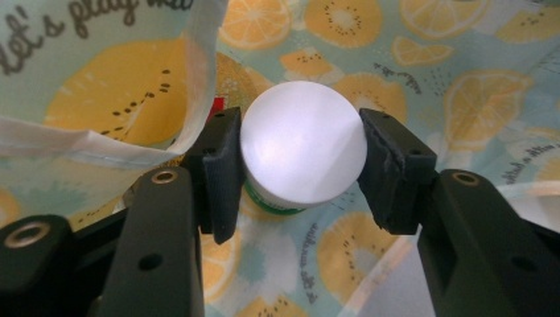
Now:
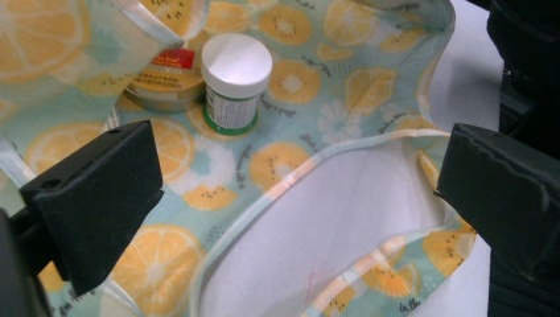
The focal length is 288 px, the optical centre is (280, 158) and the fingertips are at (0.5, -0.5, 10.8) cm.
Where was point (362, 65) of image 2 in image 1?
[469, 68]
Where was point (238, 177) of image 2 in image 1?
[305, 280]
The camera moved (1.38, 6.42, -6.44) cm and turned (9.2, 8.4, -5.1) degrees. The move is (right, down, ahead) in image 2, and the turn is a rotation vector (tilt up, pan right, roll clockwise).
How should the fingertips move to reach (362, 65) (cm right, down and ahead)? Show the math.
Match in image 1: (469, 68)
Lens distortion: small
Corrected for the turn = (469, 68) rotated by (-9.2, -8.4, 5.1) degrees = (413, 135)
Disparity in y = 135 - 65 = 70 px
Pixels from centre = 135 - 158 = -23 px
Depth = (focal length · move down - pixels from centre · move ahead) / disparity = (288 · 6.42 - (-23) · (-6.44)) / 70 = (1848.96 - 148.12) / 70 = 1700.84 / 70 = 24.3 cm
Right of the camera = (x - centre x) · depth / focal length = (362 - 280) · 24.3 / 288 = 6.9 cm
Down from the camera = (y - centre y) · depth / focal length = (65 - 158) · 24.3 / 288 = -7.8 cm
Offset = (right, down, depth) - fingertips = (6.9, -7.8, 24.3) - (0.5, -0.5, 10.8) = (6.4, -7.3, 13.5) cm
Between the fingers? no
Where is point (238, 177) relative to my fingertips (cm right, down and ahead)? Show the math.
Match in image 1: (305, 280)
Lens distortion: small
Corrected for the turn = (305, 280) rotated by (-9.2, -8.4, 5.1) degrees = (249, 339)
Disparity in y = 339 - 177 = 162 px
Pixels from centre = 339 - 158 = 181 px
Depth = (focal length · move down - pixels from centre · move ahead) / disparity = (288 · 6.42 - 181 · (-6.44)) / 162 = (1848.96 - (-1165.64)) / 162 = 3014.6 / 162 = 18.6 cm
Right of the camera = (x - centre x) · depth / focal length = (238 - 280) · 18.6 / 288 = -2.7 cm
Down from the camera = (y - centre y) · depth / focal length = (177 - 158) · 18.6 / 288 = 1.2 cm
Offset = (right, down, depth) - fingertips = (-2.7, 1.2, 18.6) - (0.5, -0.5, 10.8) = (-3.2, 1.7, 7.8) cm
Between the fingers? no
